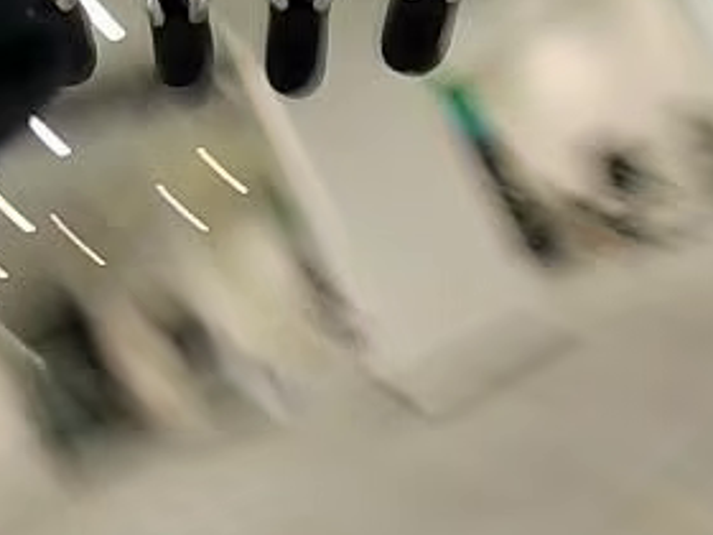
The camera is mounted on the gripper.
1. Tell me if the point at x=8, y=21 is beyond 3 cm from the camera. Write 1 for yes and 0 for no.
1
